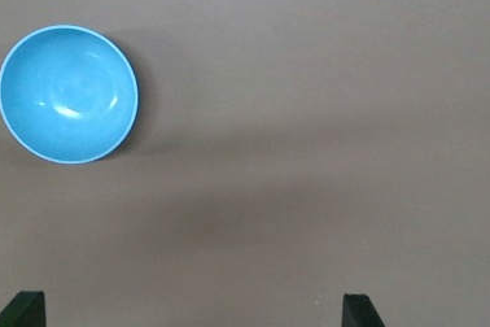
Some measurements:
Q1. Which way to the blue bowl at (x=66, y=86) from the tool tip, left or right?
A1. Left

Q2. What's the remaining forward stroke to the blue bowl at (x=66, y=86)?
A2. Approximately 0.359 metres

